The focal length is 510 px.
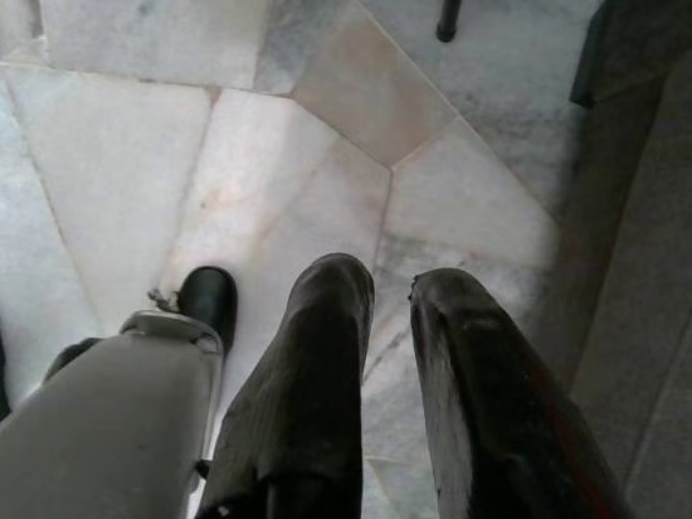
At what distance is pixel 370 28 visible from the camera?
64.8 centimetres

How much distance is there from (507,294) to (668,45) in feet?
1.17

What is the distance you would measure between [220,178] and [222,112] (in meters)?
0.08

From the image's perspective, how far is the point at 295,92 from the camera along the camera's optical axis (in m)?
0.65

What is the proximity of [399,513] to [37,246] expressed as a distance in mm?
596

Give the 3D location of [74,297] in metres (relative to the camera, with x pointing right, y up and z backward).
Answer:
(-0.341, -0.048, -0.640)

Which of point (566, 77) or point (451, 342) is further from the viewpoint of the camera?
point (566, 77)

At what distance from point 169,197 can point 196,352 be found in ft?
1.28

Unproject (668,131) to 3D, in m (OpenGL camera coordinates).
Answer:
(0.272, 0.108, -0.418)

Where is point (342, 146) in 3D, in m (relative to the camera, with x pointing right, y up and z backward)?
(-0.005, 0.147, -0.662)

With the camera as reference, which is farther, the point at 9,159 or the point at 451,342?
the point at 9,159

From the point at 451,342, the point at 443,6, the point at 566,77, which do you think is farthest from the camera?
the point at 566,77

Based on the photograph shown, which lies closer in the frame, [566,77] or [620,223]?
[620,223]

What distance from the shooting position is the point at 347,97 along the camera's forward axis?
25.82 inches

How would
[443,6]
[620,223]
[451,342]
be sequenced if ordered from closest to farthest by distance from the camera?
[451,342] < [620,223] < [443,6]

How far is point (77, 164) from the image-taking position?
628 mm

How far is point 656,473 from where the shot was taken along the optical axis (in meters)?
0.36

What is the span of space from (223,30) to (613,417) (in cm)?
59.9

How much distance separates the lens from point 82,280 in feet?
2.10

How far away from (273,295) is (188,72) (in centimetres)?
29.9

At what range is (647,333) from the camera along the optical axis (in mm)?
395

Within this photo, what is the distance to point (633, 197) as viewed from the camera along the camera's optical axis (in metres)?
0.45

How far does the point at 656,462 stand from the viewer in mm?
366
